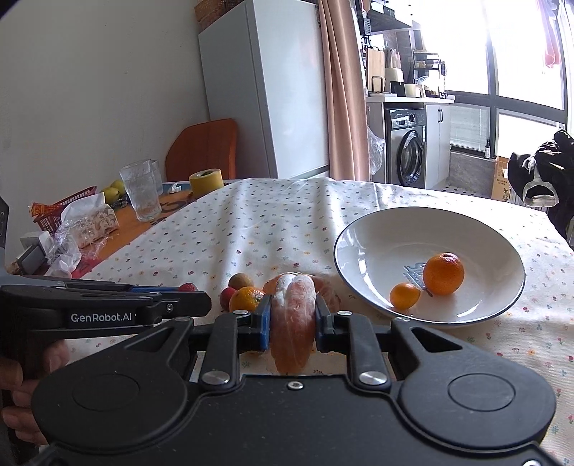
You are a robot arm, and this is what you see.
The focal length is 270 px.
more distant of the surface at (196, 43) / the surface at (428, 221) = surface at (196, 43)
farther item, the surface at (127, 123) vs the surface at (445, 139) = surface at (445, 139)
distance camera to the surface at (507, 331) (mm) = 178
